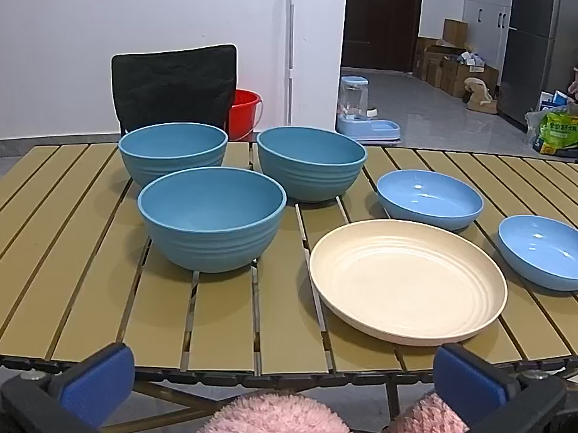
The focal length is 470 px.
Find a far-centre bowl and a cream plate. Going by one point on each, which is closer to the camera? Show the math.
Far-centre bowl: at (310, 164), depth ≈ 55.6 cm
Cream plate: at (406, 287), depth ≈ 45.0 cm
Depths: 45.0 < 55.6
Answer: cream plate
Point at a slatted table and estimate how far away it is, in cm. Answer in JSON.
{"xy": [35, 266], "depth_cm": 46.4}
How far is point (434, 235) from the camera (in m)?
0.509
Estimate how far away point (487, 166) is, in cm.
78.3
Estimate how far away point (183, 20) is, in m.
1.797
